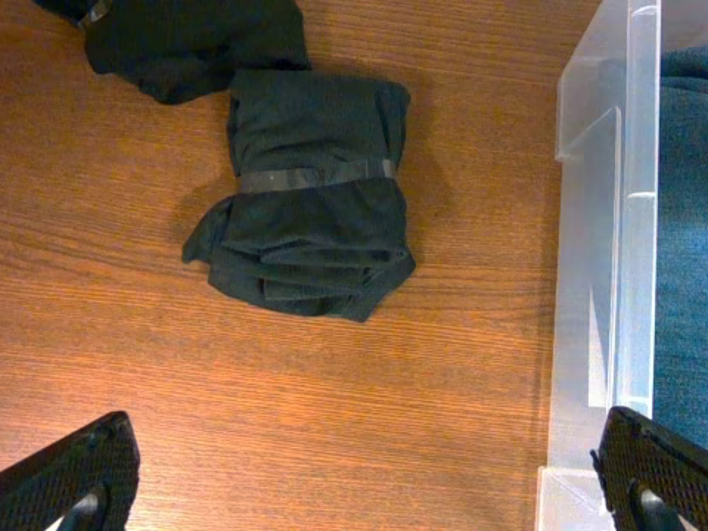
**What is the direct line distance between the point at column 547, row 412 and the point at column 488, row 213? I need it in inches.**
around 5.5in

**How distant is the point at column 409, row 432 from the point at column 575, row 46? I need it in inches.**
around 11.8in

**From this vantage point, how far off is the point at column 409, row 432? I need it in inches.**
around 12.3in

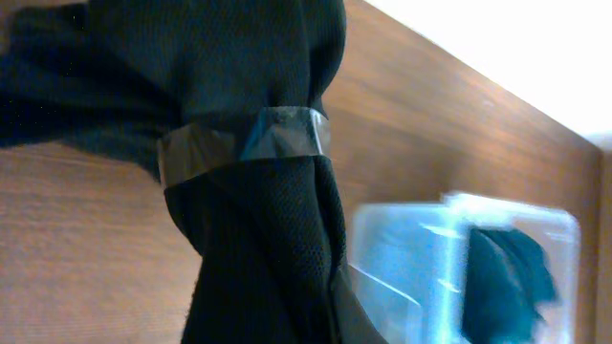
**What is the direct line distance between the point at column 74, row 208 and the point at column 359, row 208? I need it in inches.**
around 11.2in

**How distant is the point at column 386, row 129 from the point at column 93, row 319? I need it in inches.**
around 14.4in

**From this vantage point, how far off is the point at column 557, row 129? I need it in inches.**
around 29.3in

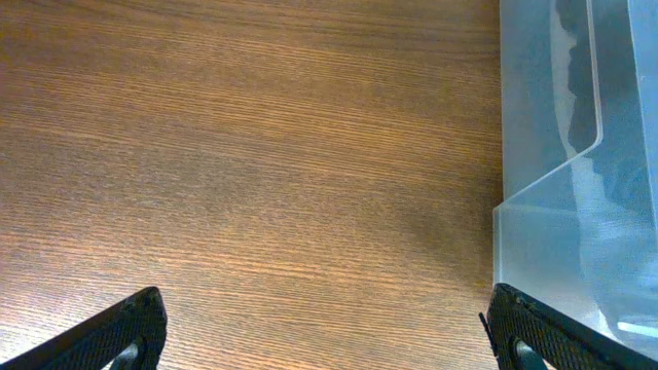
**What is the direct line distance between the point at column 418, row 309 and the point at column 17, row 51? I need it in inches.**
around 13.6in

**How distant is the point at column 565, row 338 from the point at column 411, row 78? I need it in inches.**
around 8.5in

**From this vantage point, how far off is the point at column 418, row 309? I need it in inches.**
around 8.3in

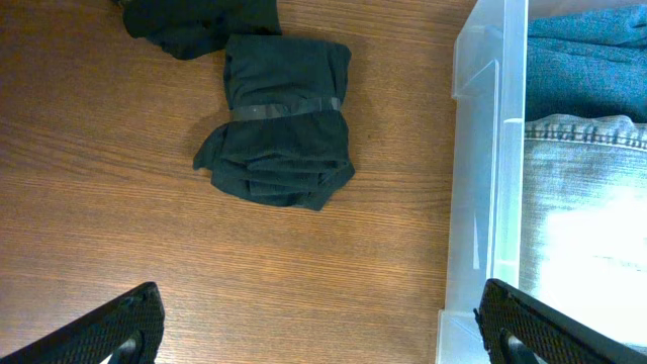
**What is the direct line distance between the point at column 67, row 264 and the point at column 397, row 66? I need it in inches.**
around 14.9in

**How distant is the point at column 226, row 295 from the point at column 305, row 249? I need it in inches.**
around 3.4in

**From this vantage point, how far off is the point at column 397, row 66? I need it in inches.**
around 13.1in

